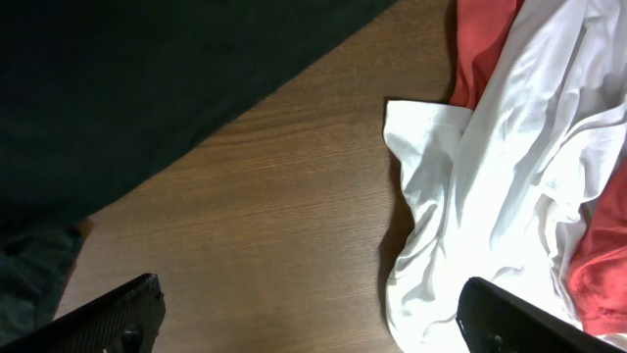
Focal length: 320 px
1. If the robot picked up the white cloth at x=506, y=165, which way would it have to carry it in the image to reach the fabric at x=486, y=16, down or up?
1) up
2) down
1) up
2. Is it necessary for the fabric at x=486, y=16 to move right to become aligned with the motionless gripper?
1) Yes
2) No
2) No
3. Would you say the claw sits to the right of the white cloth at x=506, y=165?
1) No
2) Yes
1) No
